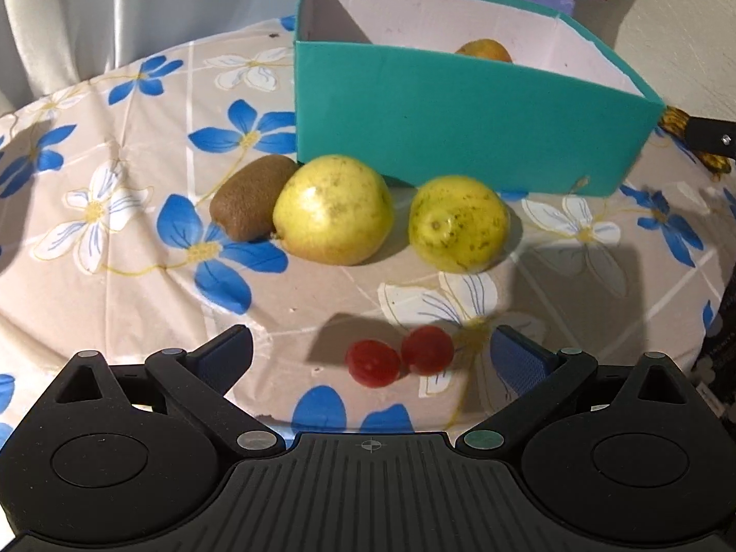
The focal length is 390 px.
Horizontally speaking, is the kiwi between the cherry tomato at (373, 363) and the left edge of the image?
Answer: Yes.
Is the kiwi's pixel column index in the image higher than the cherry tomato at (373, 363)'s?
Answer: No.
When adding a border on one side to centre the teal cardboard box at (559, 119), which side gets the border, right or left?
Answer: Right.
In the picture, is moving to the teal cardboard box at (559, 119) from the centre a move away from or towards the right edge?
Answer: Towards.
If a horizontal line swept down the image from its top edge, which would it touch first, the kiwi or the cherry tomato at (373, 363)?
Answer: The kiwi.
